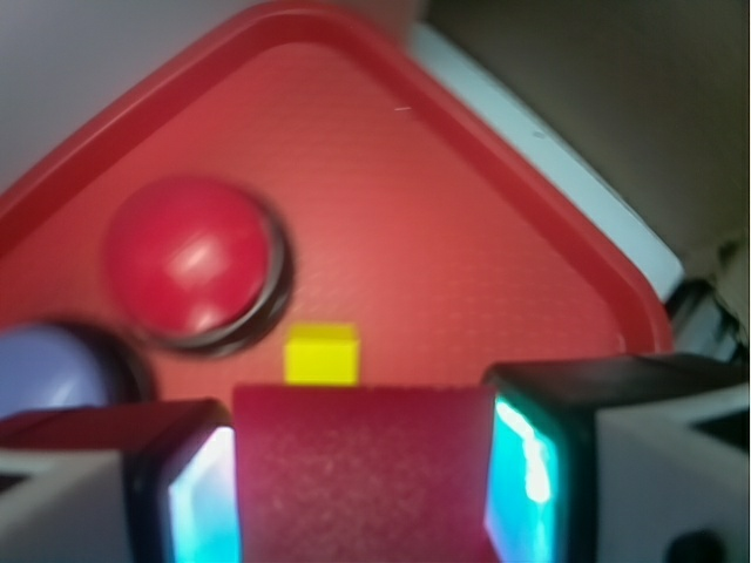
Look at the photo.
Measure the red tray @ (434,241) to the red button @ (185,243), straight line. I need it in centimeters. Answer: ~12.1 centimeters
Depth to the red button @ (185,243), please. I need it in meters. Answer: ~0.156 meters
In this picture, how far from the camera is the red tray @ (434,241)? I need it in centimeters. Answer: ~20.5 centimeters
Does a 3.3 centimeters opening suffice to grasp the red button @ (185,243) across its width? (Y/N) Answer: N
